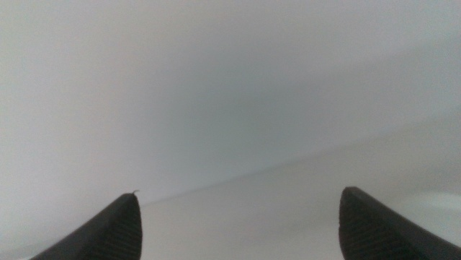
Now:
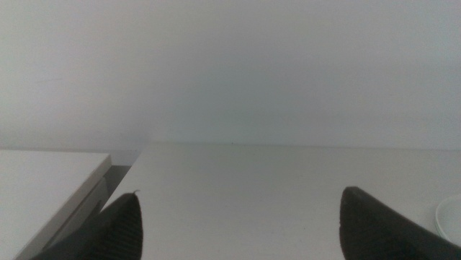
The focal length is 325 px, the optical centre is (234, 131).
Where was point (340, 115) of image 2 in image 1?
[285, 137]
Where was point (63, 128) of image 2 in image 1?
[30, 227]
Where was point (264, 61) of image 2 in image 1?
[203, 114]
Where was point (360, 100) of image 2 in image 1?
[298, 120]
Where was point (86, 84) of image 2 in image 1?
[37, 184]
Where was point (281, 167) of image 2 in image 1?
[246, 206]
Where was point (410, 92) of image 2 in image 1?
[339, 101]
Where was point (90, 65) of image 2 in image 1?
[35, 166]
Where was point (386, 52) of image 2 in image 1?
[309, 75]
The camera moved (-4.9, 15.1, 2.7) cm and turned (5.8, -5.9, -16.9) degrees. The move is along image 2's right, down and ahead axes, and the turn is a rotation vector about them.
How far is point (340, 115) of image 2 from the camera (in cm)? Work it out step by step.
In image 1: (285, 137)
Lens distortion: small
Corrected for the turn = (285, 137) rotated by (-5.8, 5.9, 16.9) degrees = (311, 190)
Shift in y = 190 − 115 = 75 px
Pixels from centre = 190 − 131 = 59 px
Depth = (focal length × move down − pixels from centre × move ahead) ÷ shift = (325 × 15.1 − 59 × 2.7) ÷ 75 = (4907.5 − 159.3) ÷ 75 = 4748.2 ÷ 75 = 63.3 cm
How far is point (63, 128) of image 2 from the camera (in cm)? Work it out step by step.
In image 1: (30, 227)
Lens distortion: small
Corrected for the turn = (30, 227) rotated by (-5.8, 5.9, 16.9) degrees = (47, 199)
Shift in y = 199 − 128 = 71 px
Pixels from centre = 199 − 131 = 68 px
Depth = (focal length × move down − pixels from centre × move ahead) ÷ shift = (325 × 15.1 − 68 × 2.7) ÷ 71 = (4907.5 − 183.6) ÷ 71 = 4723.9 ÷ 71 = 66.5 cm
